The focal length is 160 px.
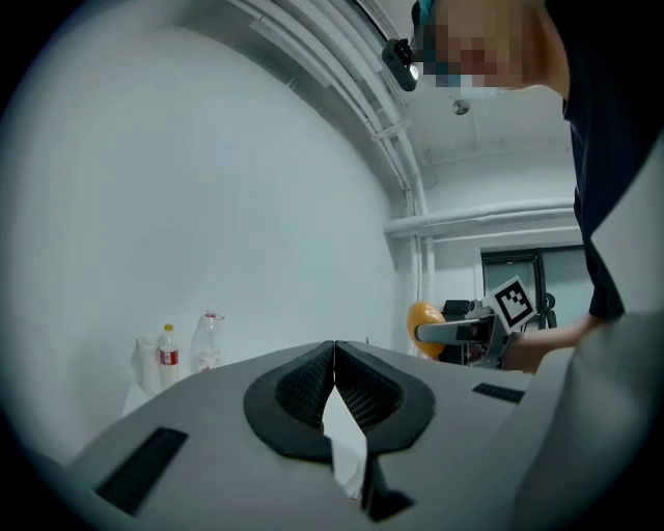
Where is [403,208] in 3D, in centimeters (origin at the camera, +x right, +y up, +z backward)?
(104.5, 82.1, -215.7)

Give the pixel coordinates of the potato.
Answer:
(423, 318)

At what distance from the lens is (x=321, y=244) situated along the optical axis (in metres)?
1.01

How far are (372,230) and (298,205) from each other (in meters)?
1.00

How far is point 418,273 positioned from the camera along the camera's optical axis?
5.984 ft

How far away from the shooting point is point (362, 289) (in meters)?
1.39

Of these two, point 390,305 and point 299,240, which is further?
point 390,305

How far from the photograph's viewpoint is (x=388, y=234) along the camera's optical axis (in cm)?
198.9

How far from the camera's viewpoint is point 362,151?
5.533 ft

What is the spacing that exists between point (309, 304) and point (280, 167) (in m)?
0.82

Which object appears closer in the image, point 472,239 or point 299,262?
point 299,262

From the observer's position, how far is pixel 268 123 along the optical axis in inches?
28.18

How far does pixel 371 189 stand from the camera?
1751 mm

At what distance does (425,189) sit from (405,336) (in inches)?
81.89

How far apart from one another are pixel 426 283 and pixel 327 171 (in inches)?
65.27

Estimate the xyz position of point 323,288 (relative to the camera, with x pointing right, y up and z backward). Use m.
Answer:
(-0.064, -0.162, -0.993)

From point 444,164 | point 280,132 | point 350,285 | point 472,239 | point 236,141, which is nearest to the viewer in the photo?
point 236,141

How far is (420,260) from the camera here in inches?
73.17
